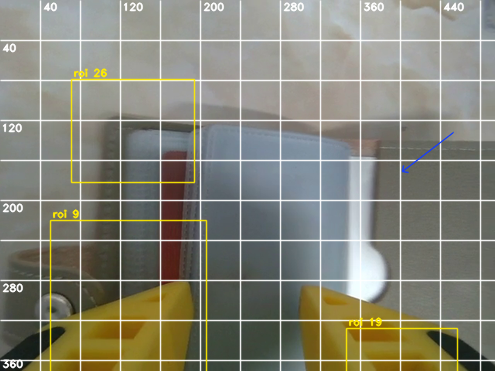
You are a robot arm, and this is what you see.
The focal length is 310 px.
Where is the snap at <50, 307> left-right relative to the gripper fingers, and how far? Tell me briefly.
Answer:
From here, 6 cm left.
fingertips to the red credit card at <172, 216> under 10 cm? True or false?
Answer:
true
